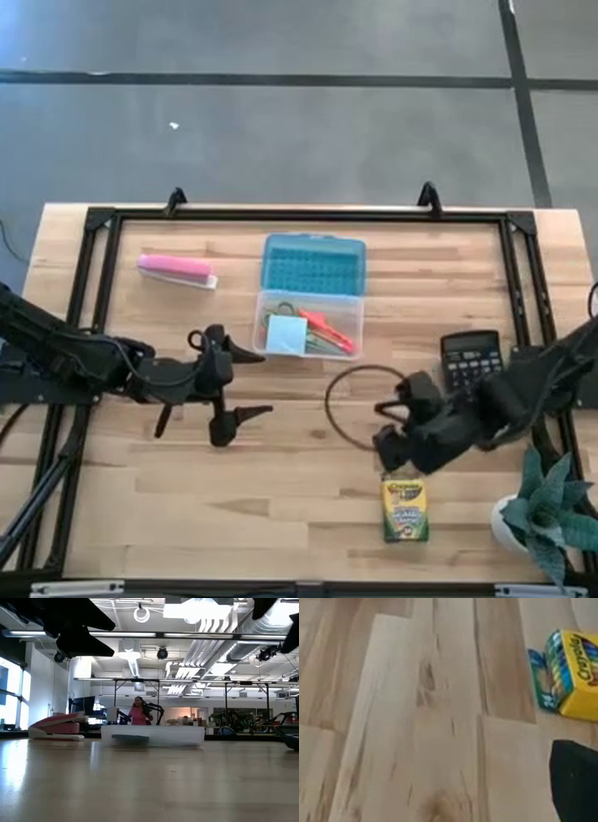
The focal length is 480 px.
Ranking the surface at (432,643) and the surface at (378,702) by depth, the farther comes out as the surface at (432,643).
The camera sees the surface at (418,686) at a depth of 373 millimeters.
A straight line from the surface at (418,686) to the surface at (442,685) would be 19 millimeters long.
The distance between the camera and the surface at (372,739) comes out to 327 millimeters.
